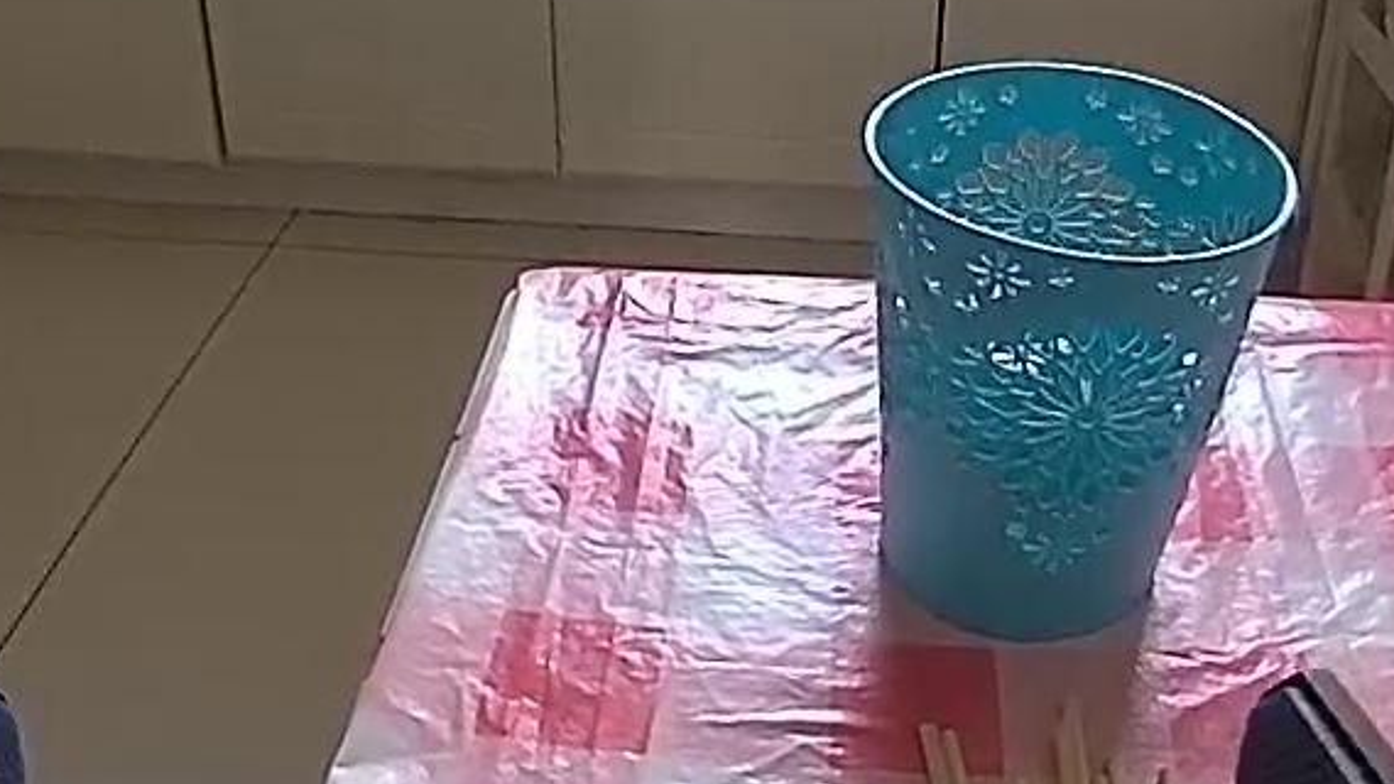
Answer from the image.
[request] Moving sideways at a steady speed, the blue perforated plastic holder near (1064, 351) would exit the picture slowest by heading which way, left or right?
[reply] Left
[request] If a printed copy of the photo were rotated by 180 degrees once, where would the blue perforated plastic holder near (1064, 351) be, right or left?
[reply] Left
